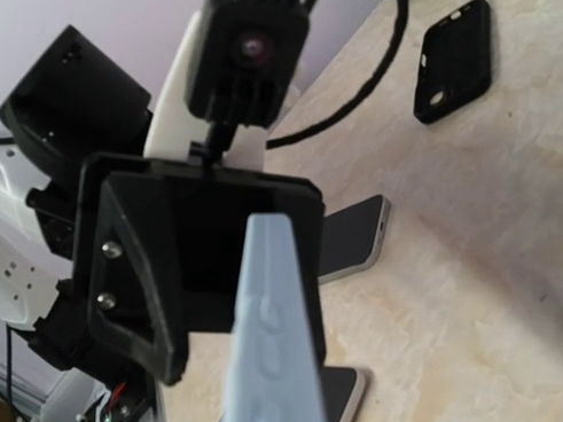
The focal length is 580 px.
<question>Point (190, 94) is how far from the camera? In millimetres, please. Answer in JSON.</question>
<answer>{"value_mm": 205}</answer>
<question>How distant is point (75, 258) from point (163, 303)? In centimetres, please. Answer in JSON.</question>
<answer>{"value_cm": 8.2}</answer>
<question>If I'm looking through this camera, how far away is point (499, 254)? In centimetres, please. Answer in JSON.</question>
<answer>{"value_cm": 34.1}</answer>
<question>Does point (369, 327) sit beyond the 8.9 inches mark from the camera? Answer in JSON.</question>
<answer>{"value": true}</answer>
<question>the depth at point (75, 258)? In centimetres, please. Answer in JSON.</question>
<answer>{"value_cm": 23.0}</answer>
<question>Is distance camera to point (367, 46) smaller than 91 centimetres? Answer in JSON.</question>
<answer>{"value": true}</answer>
